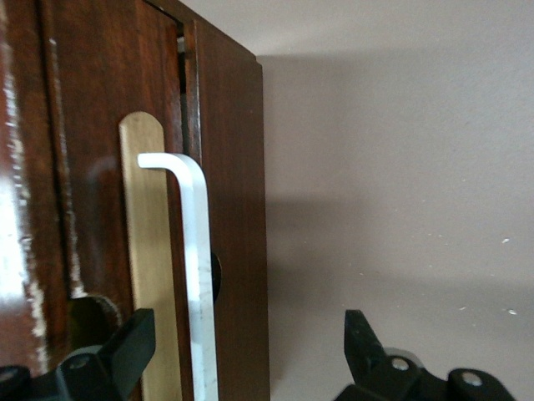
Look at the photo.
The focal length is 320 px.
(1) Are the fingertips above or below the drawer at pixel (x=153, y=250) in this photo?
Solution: Below.
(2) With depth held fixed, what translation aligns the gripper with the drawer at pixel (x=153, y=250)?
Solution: Left by 5.0 centimeters; up by 3.8 centimeters.
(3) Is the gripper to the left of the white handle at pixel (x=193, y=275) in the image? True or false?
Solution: False.
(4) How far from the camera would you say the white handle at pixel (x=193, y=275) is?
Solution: ~15.2 centimeters.
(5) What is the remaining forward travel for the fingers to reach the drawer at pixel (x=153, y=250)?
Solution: ~0.6 centimeters.
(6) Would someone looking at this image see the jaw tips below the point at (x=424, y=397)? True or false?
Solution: False.
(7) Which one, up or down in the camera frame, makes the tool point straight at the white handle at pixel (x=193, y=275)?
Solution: Up.
